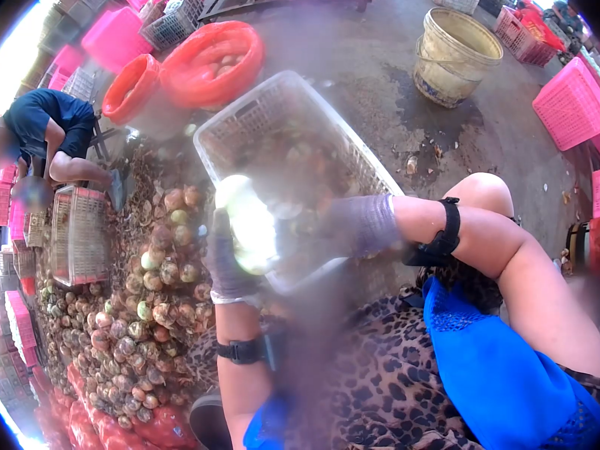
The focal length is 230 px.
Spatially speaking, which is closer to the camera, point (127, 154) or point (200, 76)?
point (200, 76)

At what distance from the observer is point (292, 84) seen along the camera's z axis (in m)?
0.60

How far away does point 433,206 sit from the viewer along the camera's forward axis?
0.819 ft

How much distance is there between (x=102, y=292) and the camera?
89.1 cm

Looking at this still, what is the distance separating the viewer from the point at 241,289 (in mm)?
300

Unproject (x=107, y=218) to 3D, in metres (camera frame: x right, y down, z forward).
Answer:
(-0.987, -0.042, 0.875)

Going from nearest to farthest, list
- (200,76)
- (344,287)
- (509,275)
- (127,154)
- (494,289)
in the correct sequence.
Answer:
(509,275) → (494,289) → (200,76) → (344,287) → (127,154)

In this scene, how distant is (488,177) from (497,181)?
20mm

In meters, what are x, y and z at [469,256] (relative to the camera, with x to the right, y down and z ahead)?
(0.218, 0.038, 0.237)

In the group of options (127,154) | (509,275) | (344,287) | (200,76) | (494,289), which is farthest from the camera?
(127,154)

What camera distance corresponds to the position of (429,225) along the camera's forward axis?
0.797 feet

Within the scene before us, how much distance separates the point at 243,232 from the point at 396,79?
95.0 cm

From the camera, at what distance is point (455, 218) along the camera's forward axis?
0.24 m

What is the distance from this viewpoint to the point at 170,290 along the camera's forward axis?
2.566 feet

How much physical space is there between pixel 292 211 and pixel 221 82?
0.41 metres

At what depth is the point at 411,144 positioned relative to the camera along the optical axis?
0.76 meters

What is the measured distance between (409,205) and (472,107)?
3.254 feet

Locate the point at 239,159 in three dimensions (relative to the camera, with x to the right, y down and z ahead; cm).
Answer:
(-22.1, -23.9, 79.8)

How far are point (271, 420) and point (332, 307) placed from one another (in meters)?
0.46

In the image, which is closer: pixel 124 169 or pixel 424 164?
pixel 424 164

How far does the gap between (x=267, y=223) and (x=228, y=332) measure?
6.52 inches

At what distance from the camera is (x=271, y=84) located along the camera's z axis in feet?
1.92

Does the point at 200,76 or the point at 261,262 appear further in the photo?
the point at 200,76
